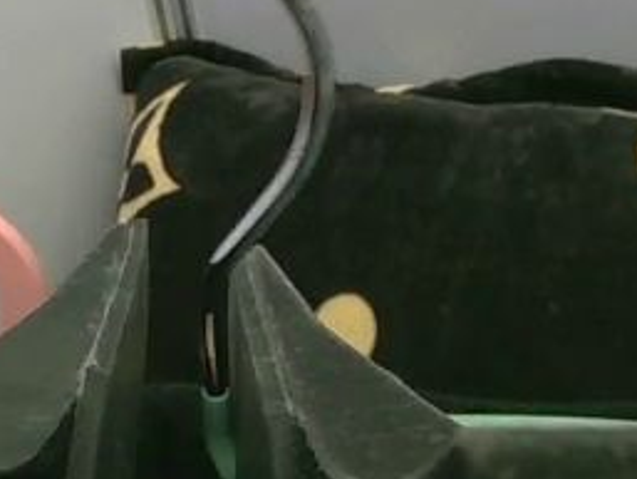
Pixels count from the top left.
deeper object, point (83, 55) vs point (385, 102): point (83, 55)
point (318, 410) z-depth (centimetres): 8.3
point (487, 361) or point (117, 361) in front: point (117, 361)
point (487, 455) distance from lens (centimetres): 3.5
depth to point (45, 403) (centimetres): 8.1
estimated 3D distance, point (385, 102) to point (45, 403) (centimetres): 58.9
